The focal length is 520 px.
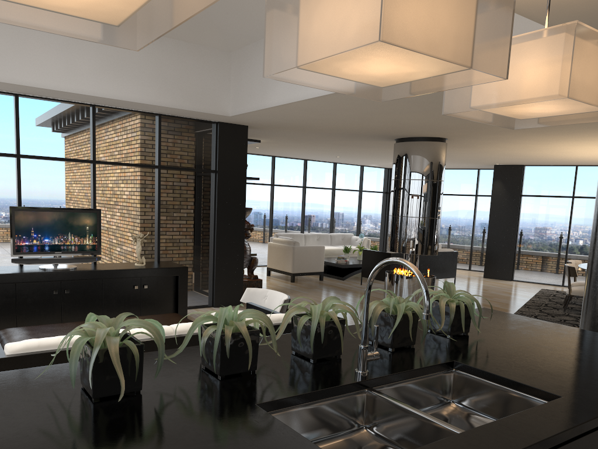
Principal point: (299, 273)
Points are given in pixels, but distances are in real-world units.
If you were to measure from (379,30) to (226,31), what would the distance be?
18.4 feet

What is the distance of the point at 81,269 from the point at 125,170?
1.58 meters

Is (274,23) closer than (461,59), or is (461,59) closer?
(461,59)

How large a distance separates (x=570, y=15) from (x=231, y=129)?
17.6 ft

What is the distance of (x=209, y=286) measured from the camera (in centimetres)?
782

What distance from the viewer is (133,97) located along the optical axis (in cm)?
617

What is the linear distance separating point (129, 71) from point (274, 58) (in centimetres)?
516

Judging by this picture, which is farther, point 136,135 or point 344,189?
point 344,189

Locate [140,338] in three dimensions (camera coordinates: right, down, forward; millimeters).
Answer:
(-994, 402, 3233)

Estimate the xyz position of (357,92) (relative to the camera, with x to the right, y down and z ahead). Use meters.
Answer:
(0.22, -0.68, 1.93)

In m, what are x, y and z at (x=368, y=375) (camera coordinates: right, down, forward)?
(0.24, 0.35, 1.76)

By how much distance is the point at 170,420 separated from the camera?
52.6 inches

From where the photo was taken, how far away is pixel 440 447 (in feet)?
4.12

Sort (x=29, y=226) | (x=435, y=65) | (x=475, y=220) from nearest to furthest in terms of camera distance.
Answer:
(x=435, y=65) → (x=29, y=226) → (x=475, y=220)

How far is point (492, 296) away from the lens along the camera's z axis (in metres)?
9.99

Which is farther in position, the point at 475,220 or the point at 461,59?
the point at 475,220

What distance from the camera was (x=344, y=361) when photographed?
1.91 metres

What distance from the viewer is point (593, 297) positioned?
3.50 meters

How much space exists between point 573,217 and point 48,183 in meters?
10.7

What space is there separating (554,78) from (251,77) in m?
5.16

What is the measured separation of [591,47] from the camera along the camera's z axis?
1.82 m

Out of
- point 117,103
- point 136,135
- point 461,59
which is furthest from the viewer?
point 136,135

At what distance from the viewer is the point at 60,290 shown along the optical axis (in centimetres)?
595
